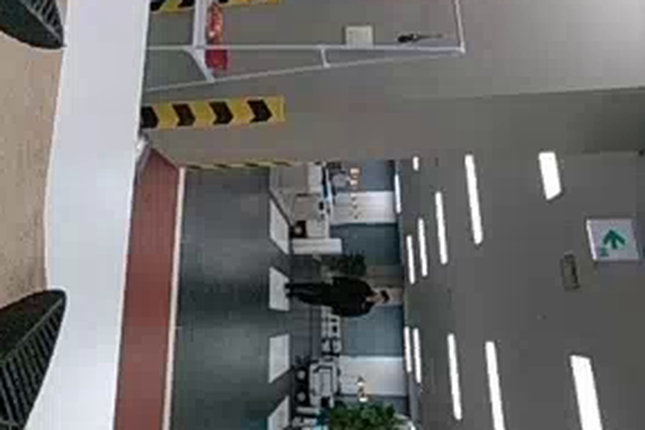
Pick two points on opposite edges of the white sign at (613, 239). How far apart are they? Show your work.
True size ≈ 22.3 cm
Edge pixels: (613, 219), (613, 260)
Size in the image = 260 - 219 = 41 px
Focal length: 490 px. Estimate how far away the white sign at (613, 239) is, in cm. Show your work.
Distance = focal length × true size / size in the image = 490 × 22.3 / 41 = 266.5 cm
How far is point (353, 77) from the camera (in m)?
2.246
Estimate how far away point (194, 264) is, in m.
3.537
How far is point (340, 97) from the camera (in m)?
2.233
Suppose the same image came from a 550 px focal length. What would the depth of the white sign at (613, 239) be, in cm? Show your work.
Distance = focal length × true size / size in the image = 550 × 22.3 / 41 = 299.1 cm
